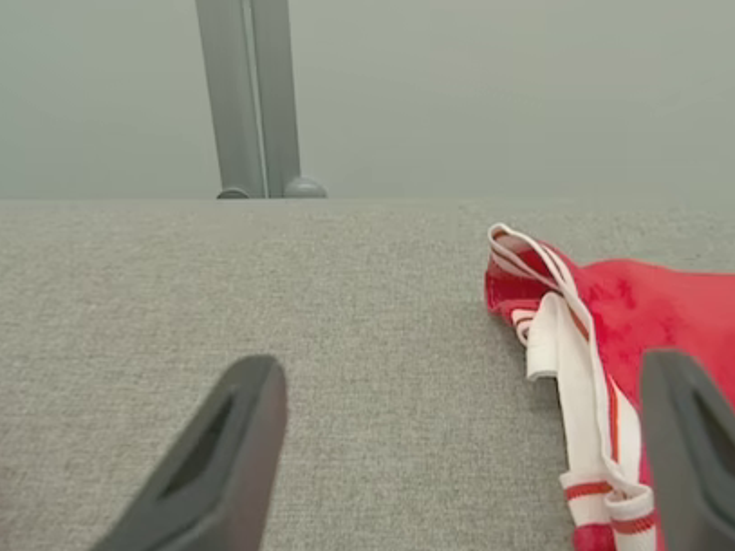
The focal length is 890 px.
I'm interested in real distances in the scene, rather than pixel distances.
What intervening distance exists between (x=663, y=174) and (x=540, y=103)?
0.439 feet

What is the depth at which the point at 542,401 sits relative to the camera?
30.7cm

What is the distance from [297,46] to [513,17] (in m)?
0.186

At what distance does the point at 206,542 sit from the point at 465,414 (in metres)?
0.227

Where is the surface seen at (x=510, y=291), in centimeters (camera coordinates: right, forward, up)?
(5.6, 35.0, -0.7)

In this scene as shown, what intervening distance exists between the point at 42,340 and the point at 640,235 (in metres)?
0.279

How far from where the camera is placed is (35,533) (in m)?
0.261

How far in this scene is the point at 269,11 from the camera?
76.1 cm

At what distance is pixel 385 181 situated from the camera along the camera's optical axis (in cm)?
82.9

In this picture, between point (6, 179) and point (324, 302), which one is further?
point (6, 179)

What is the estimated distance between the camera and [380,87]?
786 mm

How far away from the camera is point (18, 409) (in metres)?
0.313

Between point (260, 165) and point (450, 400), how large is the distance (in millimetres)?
547

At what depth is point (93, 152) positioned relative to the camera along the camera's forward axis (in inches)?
32.19

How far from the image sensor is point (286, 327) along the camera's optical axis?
0.355m

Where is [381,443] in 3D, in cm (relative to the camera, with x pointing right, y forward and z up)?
(0.5, 29.2, -5.6)

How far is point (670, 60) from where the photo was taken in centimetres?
75.4

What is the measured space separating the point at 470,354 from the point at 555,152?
507mm

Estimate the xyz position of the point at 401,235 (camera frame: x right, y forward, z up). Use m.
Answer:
(0.017, 0.436, 0.019)
